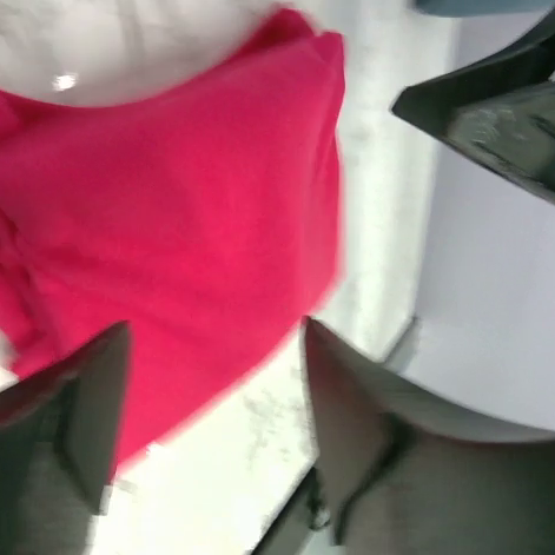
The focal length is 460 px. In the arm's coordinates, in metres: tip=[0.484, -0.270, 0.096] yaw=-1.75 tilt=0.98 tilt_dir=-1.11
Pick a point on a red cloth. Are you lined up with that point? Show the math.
Red cloth: at (173, 212)
Spot straight below the gripper: (111, 292)
Error right in the image ~ 0.030 m
Error up in the image ~ 0.027 m
Image right, in the arm's axes = (cos(yaw), sin(yaw)) = (cos(-1.75), sin(-1.75)) = (-0.178, -0.984)
Image up, in the arm's axes = (-sin(yaw), cos(yaw)) = (0.984, -0.178)
Move = error right * image right + error up * image up = 0.030 * (-0.178, -0.984) + 0.027 * (0.984, -0.178) = (0.021, -0.034) m
Target = tip + move = (0.484, -0.270) + (0.021, -0.034) = (0.505, -0.304) m
Distance to move = sqrt(0.021**2 + (-0.034)**2) = 0.040 m
Lined up (within 0.02 m)? 0.040 >= 0.02, so no
